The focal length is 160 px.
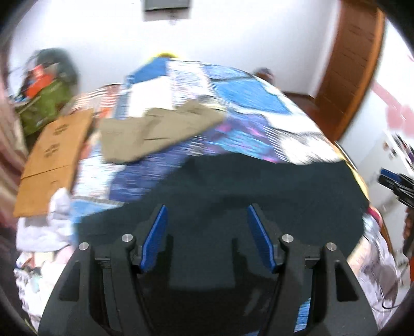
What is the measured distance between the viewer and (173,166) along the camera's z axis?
0.288m

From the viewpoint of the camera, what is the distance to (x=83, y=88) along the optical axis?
3.554ft

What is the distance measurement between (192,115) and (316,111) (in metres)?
2.198

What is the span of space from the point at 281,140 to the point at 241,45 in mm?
1461

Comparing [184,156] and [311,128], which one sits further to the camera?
[311,128]

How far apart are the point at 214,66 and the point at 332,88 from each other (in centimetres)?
195.8

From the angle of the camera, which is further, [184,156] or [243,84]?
[243,84]

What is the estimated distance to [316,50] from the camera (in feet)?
4.411

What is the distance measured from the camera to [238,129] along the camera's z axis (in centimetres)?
38.0

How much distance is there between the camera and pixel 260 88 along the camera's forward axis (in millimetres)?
584

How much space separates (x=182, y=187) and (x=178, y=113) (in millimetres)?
286

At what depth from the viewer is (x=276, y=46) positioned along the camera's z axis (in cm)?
129.1

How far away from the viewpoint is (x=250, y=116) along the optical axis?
16.61 inches

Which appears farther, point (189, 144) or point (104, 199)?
point (189, 144)

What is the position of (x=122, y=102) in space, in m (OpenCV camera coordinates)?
(-0.341, -0.257, 0.526)

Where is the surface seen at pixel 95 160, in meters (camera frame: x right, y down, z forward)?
(-0.274, -0.016, 0.315)

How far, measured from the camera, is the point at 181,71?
1.992 feet
